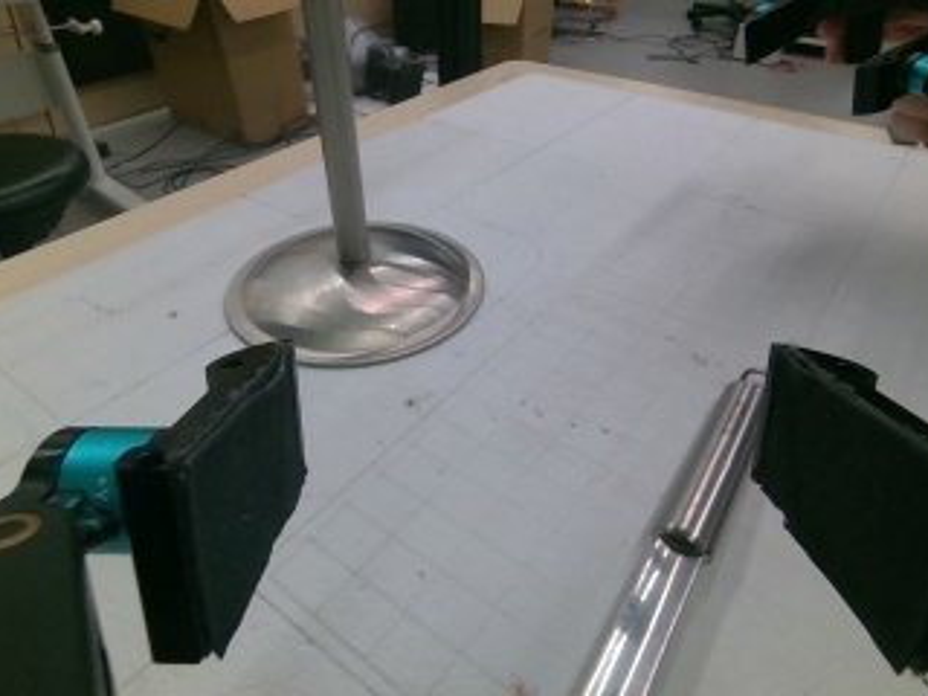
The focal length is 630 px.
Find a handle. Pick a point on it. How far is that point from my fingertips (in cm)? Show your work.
Where the fingertips would meet: at (520, 389), depth: about 11.4 cm
Handle: at (694, 491), depth: about 24.6 cm
Ahead = object depth - fingertip depth = 24.6 - 11.4 = 13.2 cm
Right of the fingertips: about 7.9 cm
Down from the fingertips: about 4.9 cm
Total distance = sqrt(ahead^2 + right^2 + down^2) = sqrt(13.2^2 + 7.9^2 + 4.9^2) = 16.1 cm
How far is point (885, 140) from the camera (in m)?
0.551
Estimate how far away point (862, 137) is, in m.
0.558
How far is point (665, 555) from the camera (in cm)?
22.6
